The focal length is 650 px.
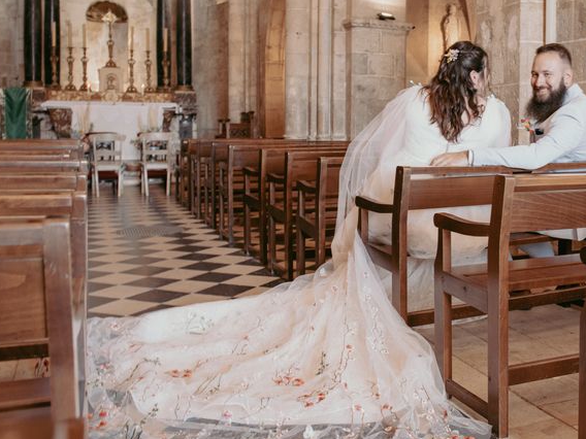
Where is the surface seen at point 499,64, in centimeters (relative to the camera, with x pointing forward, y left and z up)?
(526, -169, 127)

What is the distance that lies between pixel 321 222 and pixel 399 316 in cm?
142

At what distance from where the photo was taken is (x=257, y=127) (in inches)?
544

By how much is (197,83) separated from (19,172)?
15.4m

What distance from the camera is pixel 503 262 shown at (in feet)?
7.63

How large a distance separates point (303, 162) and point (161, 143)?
823 cm

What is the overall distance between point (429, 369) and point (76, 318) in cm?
154

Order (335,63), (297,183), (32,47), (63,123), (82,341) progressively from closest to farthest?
(82,341), (297,183), (335,63), (63,123), (32,47)

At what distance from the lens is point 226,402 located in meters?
2.45

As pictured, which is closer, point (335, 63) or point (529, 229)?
point (529, 229)

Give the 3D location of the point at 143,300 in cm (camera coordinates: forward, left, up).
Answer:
(437, 100, -54)

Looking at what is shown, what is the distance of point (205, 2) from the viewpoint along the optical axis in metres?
17.0

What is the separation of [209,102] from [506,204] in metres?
15.4

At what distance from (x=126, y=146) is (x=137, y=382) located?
1089 centimetres

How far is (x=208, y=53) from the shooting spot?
17002 millimetres

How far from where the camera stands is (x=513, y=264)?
9.38ft

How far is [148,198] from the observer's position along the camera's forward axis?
1066 cm

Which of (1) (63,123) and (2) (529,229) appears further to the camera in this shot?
(1) (63,123)

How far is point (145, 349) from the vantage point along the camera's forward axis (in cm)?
302

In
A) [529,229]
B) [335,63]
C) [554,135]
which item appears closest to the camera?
[529,229]

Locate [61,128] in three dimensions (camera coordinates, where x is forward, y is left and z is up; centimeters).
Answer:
(1281, 457, 180)

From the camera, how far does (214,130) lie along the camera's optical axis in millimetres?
17320

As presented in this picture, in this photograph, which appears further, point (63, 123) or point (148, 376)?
point (63, 123)
